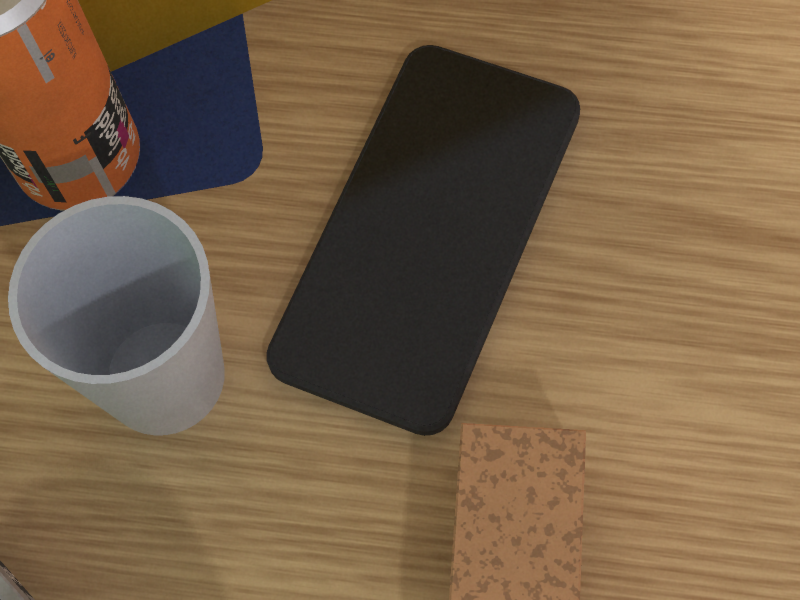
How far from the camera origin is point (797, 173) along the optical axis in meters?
0.598

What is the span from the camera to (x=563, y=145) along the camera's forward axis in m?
0.601

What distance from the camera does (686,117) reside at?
24.04 inches

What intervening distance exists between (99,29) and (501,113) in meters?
0.166

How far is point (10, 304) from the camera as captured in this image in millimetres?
501

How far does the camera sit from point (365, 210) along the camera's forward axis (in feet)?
1.951

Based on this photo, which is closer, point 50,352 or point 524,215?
point 50,352

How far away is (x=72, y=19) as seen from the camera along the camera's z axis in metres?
0.519

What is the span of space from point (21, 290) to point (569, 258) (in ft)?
0.694

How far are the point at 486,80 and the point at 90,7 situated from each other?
161 mm

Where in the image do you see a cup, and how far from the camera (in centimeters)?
(122,312), 57.1 centimeters

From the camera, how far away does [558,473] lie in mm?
513

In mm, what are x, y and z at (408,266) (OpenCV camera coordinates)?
(3, -13, 584)

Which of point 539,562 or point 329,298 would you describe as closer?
point 539,562

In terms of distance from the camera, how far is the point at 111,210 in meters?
0.516

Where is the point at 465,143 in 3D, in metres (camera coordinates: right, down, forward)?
(0.026, -0.063, 0.603)

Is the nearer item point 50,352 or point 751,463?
point 50,352

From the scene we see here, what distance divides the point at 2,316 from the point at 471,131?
0.658 ft
